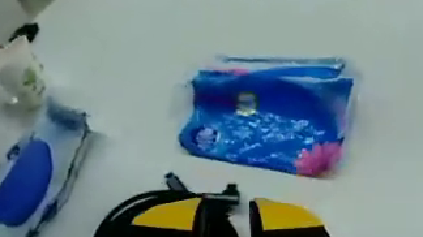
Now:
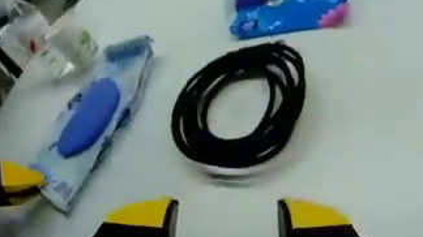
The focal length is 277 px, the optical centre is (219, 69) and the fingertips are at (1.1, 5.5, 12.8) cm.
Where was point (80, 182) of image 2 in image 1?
out of view
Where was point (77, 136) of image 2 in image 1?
[10, 203]
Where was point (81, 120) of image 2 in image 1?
[15, 185]
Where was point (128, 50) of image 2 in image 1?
[64, 118]
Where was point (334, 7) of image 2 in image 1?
[323, 143]
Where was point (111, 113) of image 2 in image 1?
[41, 194]
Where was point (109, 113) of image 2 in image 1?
[40, 191]
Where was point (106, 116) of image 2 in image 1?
[37, 194]
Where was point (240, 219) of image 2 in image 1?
out of view
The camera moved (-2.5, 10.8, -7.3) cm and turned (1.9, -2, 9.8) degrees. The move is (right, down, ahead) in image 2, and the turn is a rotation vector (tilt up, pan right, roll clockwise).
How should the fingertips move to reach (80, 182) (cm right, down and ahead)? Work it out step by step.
In image 1: out of view, so can't triangulate
Estimated depth ≈ 22.5 cm
Right of the camera ≈ -13.3 cm
Down from the camera ≈ 10.9 cm
From the fingertips = (right, down, depth) − fingertips = (-13.3, 10.9, 22.5) − (1.1, 5.5, 12.8) = (-14.4, 5.4, 9.7) cm
Between the fingers? no
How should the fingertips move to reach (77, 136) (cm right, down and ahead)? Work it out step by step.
In image 1: (10, 203)
Lens distortion: too large to triangulate
Estimated depth ≈ 27.3 cm
Right of the camera ≈ -15.8 cm
Down from the camera ≈ 7.4 cm
From the fingertips = (right, down, depth) − fingertips = (-15.8, 7.4, 27.3) − (1.1, 5.5, 12.8) = (-16.9, 1.9, 14.5) cm
Between the fingers? no
